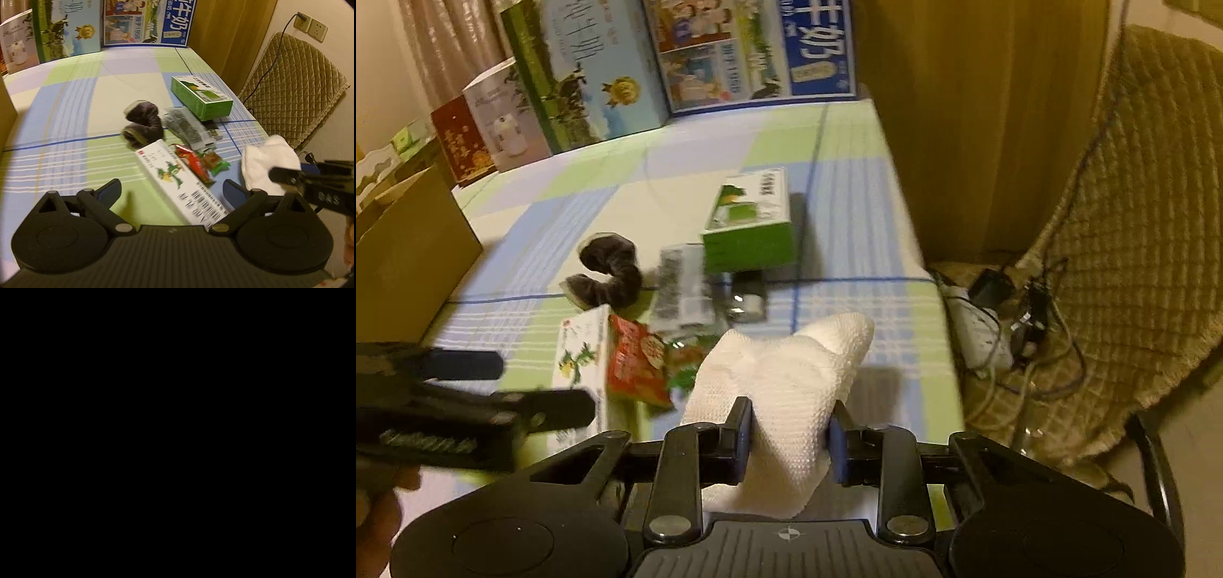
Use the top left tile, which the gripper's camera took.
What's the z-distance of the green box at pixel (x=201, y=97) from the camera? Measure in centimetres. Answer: around 23.9cm
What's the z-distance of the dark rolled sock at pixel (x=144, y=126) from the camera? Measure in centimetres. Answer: around 20.5cm
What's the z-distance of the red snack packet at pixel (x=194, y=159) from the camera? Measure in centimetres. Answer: around 18.9cm
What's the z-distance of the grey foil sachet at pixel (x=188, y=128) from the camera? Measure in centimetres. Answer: around 22.8cm
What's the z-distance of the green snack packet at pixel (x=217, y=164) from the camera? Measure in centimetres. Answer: around 20.9cm
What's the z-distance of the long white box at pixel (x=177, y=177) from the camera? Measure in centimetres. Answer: around 17.3cm
